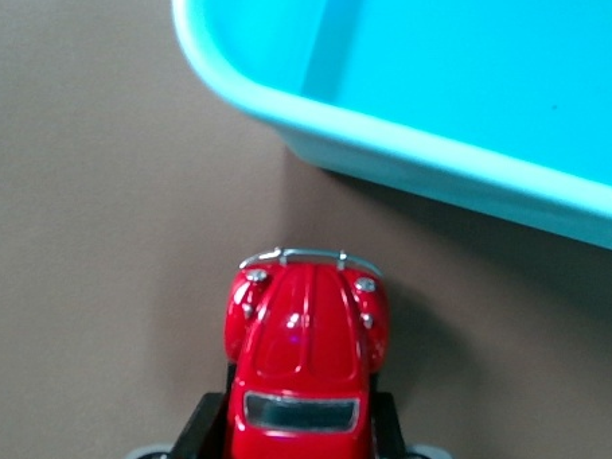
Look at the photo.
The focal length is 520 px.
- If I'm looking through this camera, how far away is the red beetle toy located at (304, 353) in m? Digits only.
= 0.138
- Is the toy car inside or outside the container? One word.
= Outside
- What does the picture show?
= A shiny red toy car, partly out of frame at the bottom, sits near a bright blue plastic container on a plain grey-brown surface.
